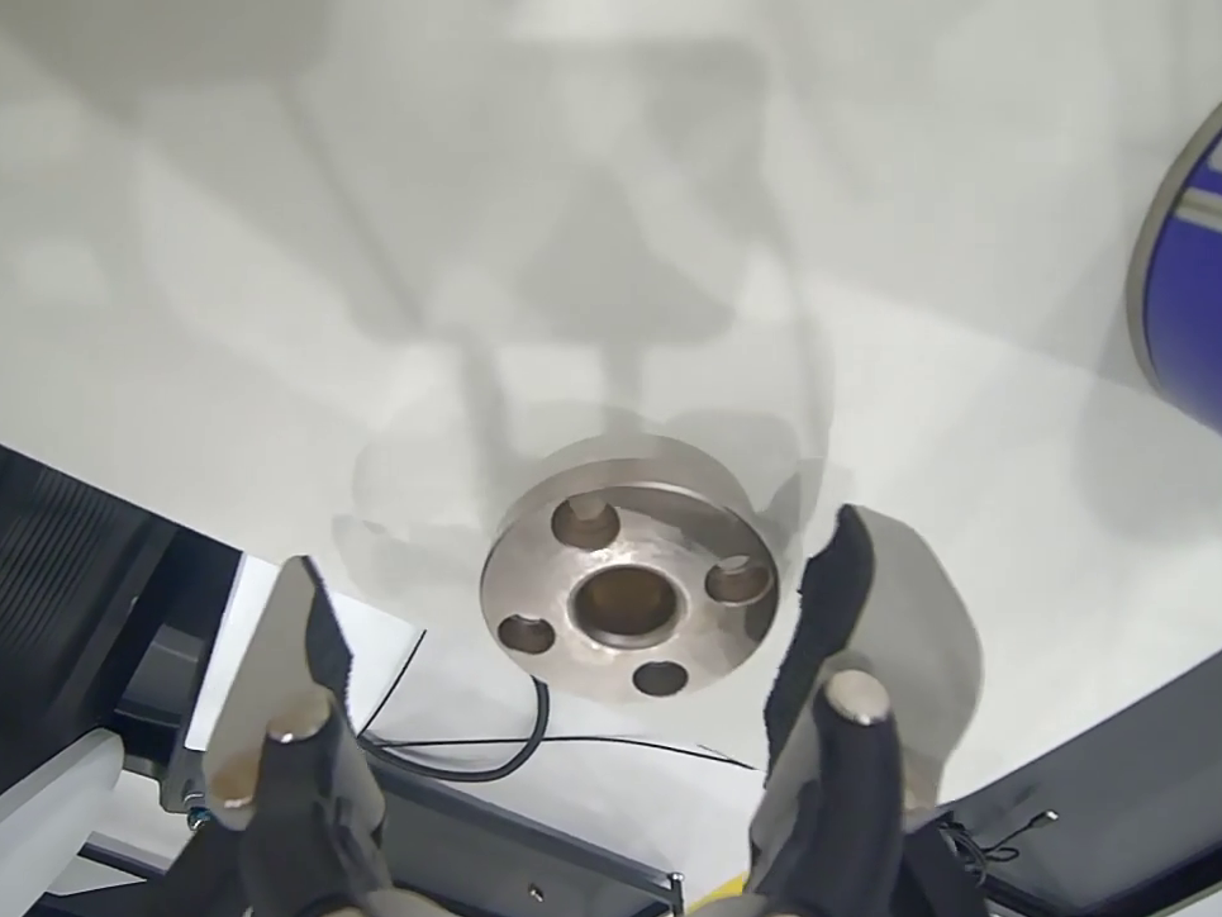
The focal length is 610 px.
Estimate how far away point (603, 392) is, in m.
0.112
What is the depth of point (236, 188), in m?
0.094
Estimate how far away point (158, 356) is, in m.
0.113
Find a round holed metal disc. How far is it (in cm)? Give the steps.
Location: (629, 579)
Edges: (486, 622), (763, 541)
Size in the image = √((763 − 486)² + (622 − 541)²) = 289 px
Real size ≈ 5.6 cm
Depth = focal length × real size ÷ size in the image = 610 × 5.6 ÷ 289 = 11.8 cm
